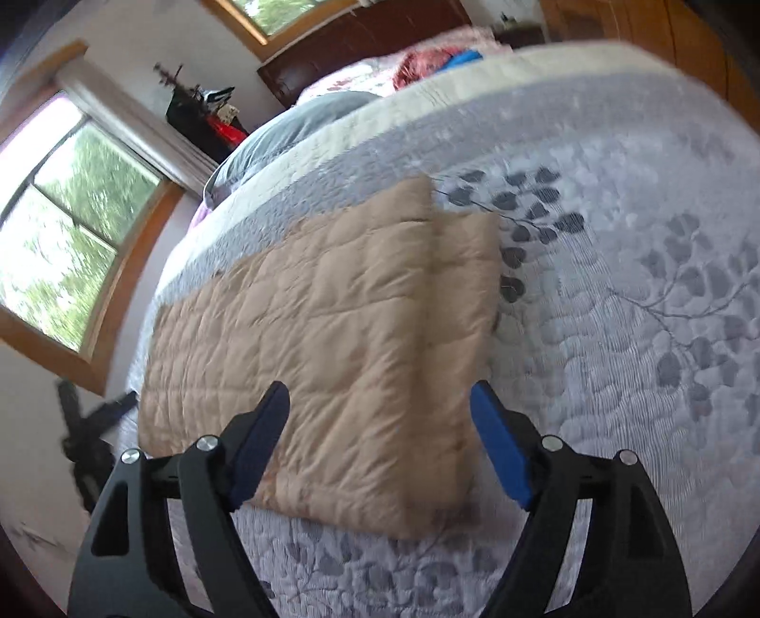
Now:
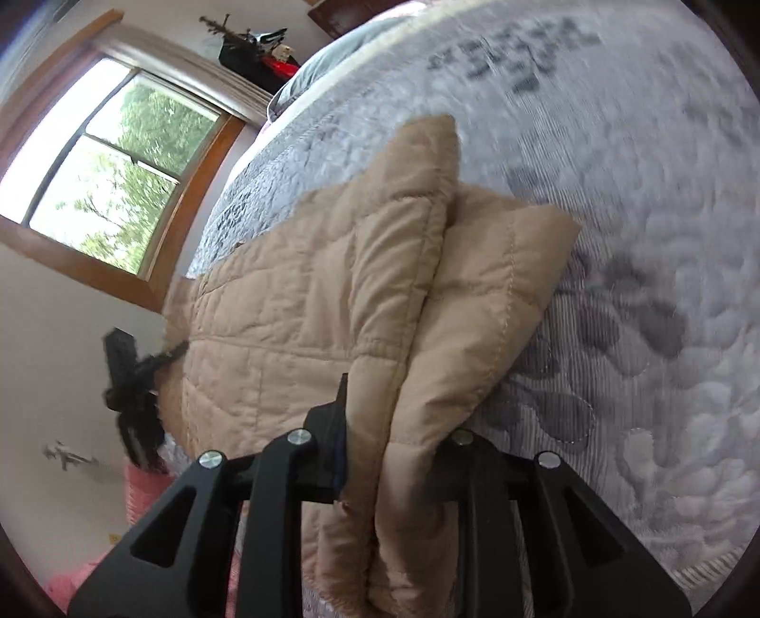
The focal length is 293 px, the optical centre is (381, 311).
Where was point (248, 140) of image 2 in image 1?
[187, 210]
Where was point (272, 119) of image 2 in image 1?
[207, 202]
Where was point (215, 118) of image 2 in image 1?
[156, 181]
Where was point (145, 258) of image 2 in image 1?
[86, 333]
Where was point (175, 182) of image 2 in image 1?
[114, 251]
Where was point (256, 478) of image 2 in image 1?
on the gripper
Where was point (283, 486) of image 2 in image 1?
on the gripper
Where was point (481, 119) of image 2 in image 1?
hidden
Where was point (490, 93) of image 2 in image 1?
hidden
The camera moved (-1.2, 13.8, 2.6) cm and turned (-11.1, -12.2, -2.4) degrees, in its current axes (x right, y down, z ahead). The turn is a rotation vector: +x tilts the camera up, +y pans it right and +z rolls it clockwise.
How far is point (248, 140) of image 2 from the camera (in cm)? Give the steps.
Match in image 1: (187, 210)
Lens distortion: too large to triangulate
Estimated depth ≈ 165.0 cm
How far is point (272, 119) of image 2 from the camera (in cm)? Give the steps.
Match in image 1: (207, 202)
Lens distortion: too large to triangulate
Estimated depth ≈ 91.6 cm
